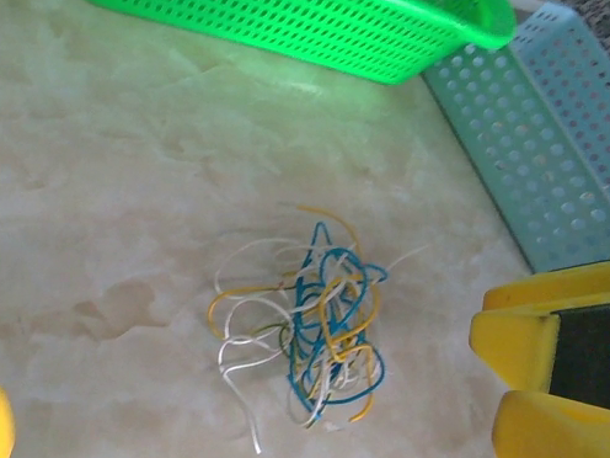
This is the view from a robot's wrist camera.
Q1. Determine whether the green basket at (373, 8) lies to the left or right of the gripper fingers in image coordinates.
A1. right

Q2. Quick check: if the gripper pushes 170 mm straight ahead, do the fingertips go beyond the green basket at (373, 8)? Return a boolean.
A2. false

